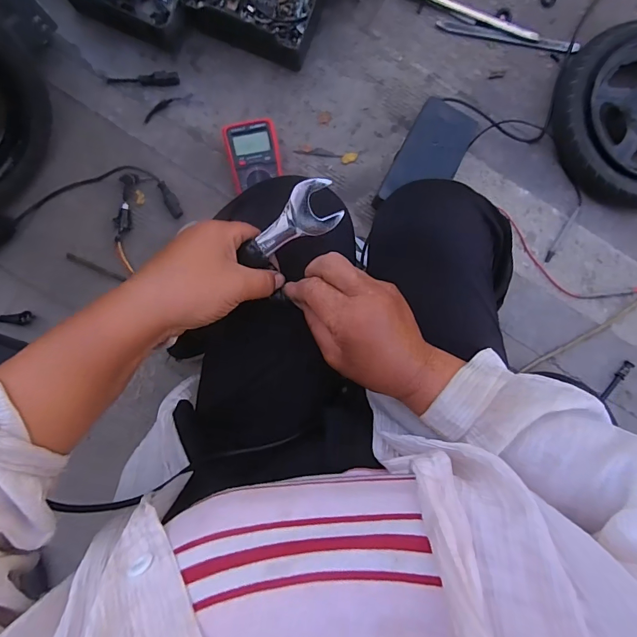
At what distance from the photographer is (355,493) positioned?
0.235m

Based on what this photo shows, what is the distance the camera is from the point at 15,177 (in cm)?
70.8

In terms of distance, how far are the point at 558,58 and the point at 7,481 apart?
40.95 inches

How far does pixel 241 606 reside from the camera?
185 millimetres

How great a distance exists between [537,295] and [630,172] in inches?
11.36

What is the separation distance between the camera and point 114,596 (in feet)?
0.646

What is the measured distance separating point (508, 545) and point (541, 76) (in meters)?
0.909

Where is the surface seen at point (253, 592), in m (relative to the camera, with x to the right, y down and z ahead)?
(-0.029, 0.125, 0.189)

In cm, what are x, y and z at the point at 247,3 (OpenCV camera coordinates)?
(-12.9, -58.0, 71.9)

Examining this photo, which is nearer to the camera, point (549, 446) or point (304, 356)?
point (549, 446)

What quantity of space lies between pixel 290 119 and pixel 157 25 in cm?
26.2

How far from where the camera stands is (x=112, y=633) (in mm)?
182

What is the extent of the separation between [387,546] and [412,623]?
3.1cm

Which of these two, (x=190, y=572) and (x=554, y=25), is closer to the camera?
(x=190, y=572)

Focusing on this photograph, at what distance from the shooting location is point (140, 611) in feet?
0.622

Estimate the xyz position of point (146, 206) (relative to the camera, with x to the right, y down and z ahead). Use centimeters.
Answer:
(-31.8, -21.1, 74.9)

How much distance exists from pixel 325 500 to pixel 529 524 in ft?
0.346

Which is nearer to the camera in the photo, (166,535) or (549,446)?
(166,535)

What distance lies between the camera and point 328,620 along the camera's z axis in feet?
0.595

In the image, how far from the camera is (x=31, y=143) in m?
0.701

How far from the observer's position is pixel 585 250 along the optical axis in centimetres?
79.8

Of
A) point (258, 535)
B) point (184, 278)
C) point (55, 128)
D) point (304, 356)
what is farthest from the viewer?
point (55, 128)

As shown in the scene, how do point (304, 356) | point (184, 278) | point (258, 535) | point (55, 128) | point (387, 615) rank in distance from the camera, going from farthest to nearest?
point (55, 128), point (304, 356), point (184, 278), point (258, 535), point (387, 615)
